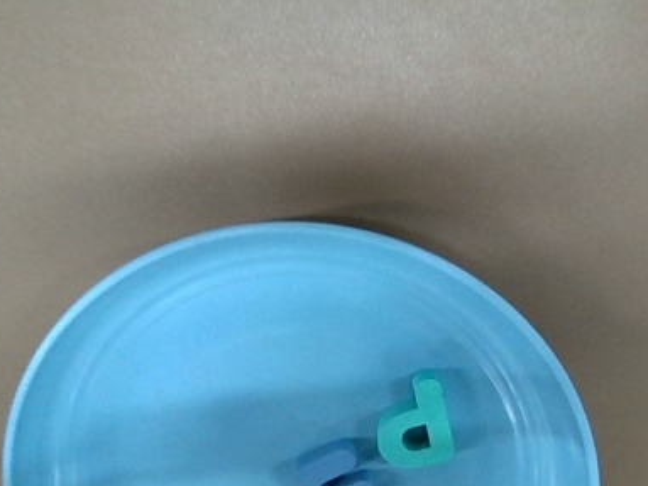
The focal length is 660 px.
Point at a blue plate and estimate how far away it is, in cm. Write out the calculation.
Position in the image: (237, 349)
Edge pixels: (5, 469), (596, 469)
Size in the image = 596 - 5 = 591 px
Physical size ~ 19.1 cm
Distance from the camera = focal length * physical size / size in the image = 660 * 19.1 / 591 = 21.3 cm
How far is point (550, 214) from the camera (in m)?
0.21
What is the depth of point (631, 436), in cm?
22.8
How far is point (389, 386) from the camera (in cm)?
22.2
